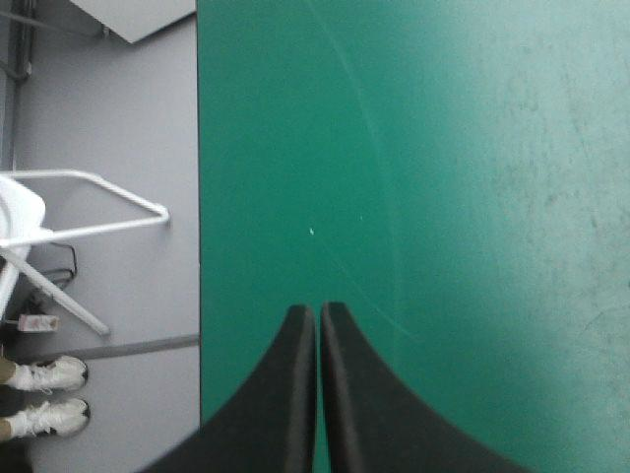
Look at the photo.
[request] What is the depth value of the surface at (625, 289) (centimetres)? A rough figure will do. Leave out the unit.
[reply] 34
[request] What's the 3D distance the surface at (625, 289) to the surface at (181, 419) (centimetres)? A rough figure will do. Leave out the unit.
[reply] 125
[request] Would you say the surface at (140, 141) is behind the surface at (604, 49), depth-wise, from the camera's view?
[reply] Yep.
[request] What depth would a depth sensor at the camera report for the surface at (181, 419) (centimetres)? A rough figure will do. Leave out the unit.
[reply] 133
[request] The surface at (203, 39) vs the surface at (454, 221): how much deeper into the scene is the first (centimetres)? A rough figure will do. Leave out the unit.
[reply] 16
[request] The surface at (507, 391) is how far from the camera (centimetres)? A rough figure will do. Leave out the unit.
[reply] 35
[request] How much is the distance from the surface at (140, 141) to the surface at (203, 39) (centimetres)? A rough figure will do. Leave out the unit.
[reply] 116
